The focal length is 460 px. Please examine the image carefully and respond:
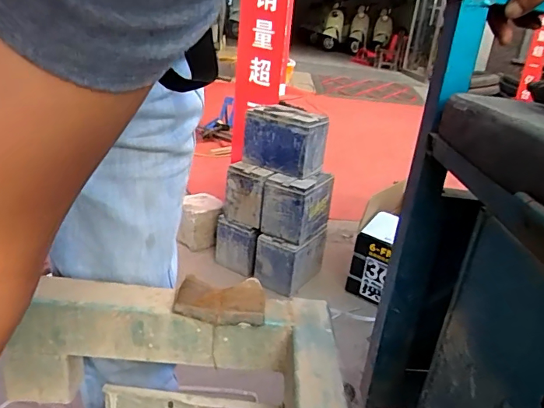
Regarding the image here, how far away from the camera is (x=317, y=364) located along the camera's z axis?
379 mm

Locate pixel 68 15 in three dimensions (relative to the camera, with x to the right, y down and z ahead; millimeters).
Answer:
(-69, -64, 160)

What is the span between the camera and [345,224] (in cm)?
204.2

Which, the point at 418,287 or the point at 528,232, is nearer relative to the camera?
the point at 528,232

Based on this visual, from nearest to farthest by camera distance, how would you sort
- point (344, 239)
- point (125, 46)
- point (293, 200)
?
point (125, 46)
point (293, 200)
point (344, 239)

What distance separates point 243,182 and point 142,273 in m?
1.013

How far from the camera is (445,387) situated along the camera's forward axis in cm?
36.6

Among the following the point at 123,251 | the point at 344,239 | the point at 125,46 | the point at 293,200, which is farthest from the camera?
the point at 344,239

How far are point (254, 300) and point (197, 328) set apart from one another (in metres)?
0.058

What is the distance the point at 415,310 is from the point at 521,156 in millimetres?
328

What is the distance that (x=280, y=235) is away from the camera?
1473 mm

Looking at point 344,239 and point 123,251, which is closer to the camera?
point 123,251

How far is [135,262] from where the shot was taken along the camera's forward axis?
0.506 metres

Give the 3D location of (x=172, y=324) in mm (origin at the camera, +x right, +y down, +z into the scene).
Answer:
(-91, 110, 426)

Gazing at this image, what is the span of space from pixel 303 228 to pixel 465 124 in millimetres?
1065

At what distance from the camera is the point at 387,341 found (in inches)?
23.04

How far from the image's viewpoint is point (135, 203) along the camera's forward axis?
48.4 cm

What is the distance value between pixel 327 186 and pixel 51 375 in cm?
121.2

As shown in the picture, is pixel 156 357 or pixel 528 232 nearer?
pixel 528 232

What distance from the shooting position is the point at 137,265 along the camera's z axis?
1.666ft

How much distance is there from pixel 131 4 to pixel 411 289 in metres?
0.489

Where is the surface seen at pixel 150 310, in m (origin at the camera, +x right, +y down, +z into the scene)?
(-0.110, 0.097, 0.425)

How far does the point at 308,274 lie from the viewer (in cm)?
162.9
